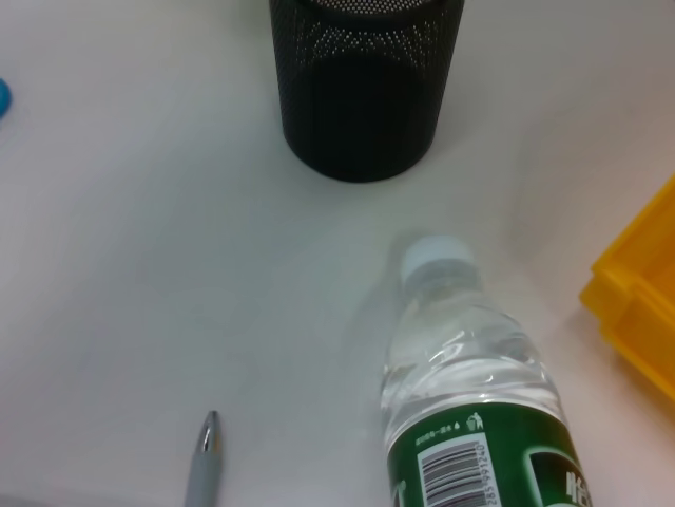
I'd like to know the distance between the point at [346, 20] and the pen holder near [365, 85]. (Unit: cm) Tell me briefly. -> Straight line: 3.6 cm.
Find the distance between the point at [257, 207] and the camera. (Unit: cm) Tell me briefly. -> 30.2 cm or so.
Tell me how far into the scene the point at [469, 207] sits, measured from the camera. (Unit: cm) Tell me briefly. -> Depth: 30.4 cm.
Has the point at [346, 20] got more than 13 cm of space between it and the camera? (yes/no) -> Yes.
What's the distance from my viewpoint to the pen holder near [365, 85]? (Unit: cm) Tell me briefly. -> Somewhere near 25.5 cm.
Would you say the point at [124, 270] lies more than 20 cm from where the camera is? (yes/no) -> Yes.
How far is the point at [469, 207] away from the point at [124, 270]? (Unit: cm) Tell me briefly. -> Roughly 16.1 cm in a straight line.
